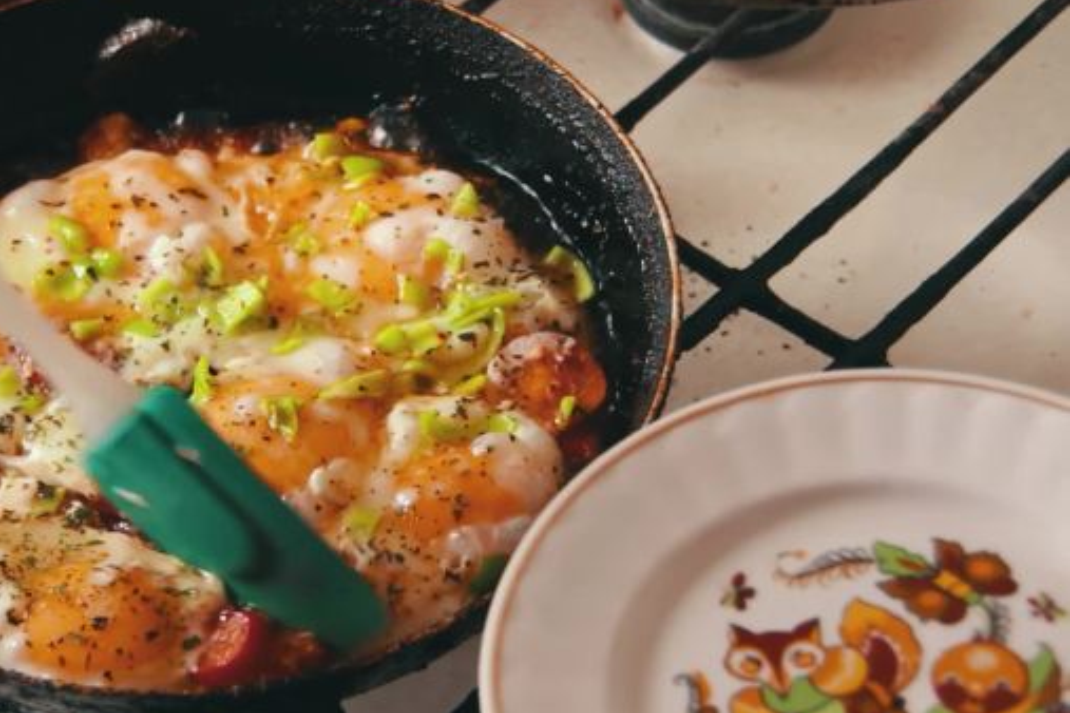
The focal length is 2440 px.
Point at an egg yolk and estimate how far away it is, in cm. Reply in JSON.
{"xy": [100, 625], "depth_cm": 64.9}
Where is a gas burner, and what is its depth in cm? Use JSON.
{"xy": [712, 15], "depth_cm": 83.1}
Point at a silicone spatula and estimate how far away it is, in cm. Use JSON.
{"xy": [153, 446], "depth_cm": 56.5}
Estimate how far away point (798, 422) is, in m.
0.590
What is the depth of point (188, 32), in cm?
79.5
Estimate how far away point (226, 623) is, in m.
0.663
